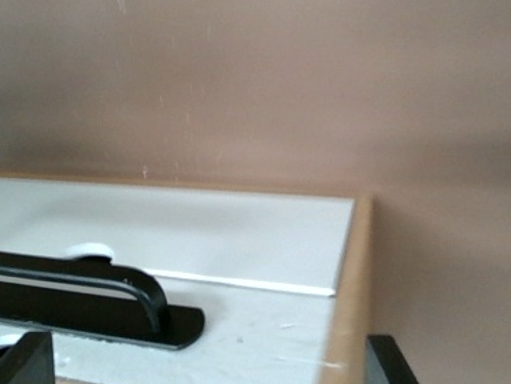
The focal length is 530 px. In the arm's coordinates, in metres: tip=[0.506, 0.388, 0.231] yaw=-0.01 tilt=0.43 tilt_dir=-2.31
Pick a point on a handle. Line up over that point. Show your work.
Handle: at (43, 294)
Going straight down, the gripper lands at: (328, 103)
Error right in the image ≈ -0.134 m
Error up in the image ≈ -0.073 m
Image right, in the arm's axes = (cos(yaw), sin(yaw)) = (cos(-0.01), sin(-0.01)) = (1.000, -0.010)
Image up, in the arm's axes = (-sin(yaw), cos(yaw)) = (0.010, 1.000)
Move = error right × image right + error up × image up = -0.134 × (1.000, -0.010) + (-0.073) × (0.010, 1.000) = (-0.135, -0.072) m
New position = tip + move = (0.506, 0.388) + (-0.135, -0.072) = (0.371, 0.316) m
Distance to move = √((-0.135)² + (-0.072)²) = 0.153 m
Already lined up (within 0.02 m)? 0.153 ≥ 0.02, so no
